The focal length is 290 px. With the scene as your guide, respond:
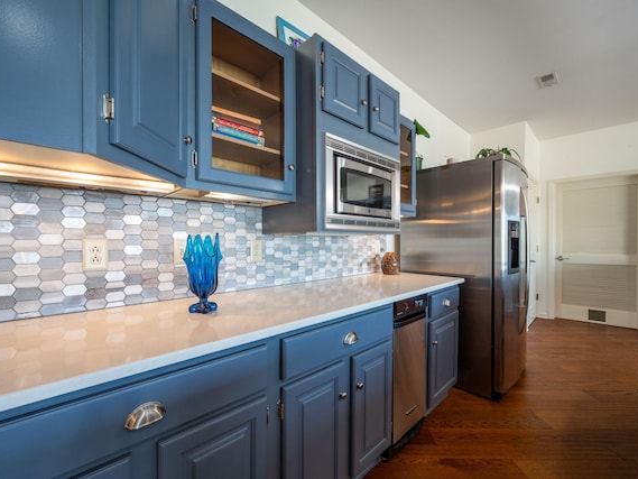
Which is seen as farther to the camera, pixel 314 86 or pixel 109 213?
pixel 314 86

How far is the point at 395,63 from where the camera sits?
2468 mm

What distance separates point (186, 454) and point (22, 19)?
104 centimetres

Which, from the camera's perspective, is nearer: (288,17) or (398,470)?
(398,470)

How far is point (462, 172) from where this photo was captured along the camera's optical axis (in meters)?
2.26

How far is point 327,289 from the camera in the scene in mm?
1573

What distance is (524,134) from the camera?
3645 millimetres

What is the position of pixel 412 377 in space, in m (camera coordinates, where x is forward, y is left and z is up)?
(1.58, -0.51, -0.75)

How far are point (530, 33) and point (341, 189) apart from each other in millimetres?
1943

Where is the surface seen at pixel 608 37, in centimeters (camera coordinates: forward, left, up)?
(213, -210, 146)

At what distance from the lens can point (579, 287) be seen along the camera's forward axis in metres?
4.19

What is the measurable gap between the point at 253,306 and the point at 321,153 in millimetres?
794

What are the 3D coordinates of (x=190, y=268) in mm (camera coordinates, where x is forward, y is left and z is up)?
(1030, 471, -106)

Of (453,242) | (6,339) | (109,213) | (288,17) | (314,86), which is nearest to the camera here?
(6,339)

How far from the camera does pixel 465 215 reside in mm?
2238

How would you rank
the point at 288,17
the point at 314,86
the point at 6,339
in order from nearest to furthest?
the point at 6,339, the point at 314,86, the point at 288,17

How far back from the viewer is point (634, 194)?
12.6 ft

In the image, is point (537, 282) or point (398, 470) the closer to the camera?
point (398, 470)

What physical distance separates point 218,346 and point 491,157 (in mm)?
2243

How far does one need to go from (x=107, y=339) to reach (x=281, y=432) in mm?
623

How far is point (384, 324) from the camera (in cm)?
137

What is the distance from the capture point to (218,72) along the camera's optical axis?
3.97 ft

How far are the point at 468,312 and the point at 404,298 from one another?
3.47 feet
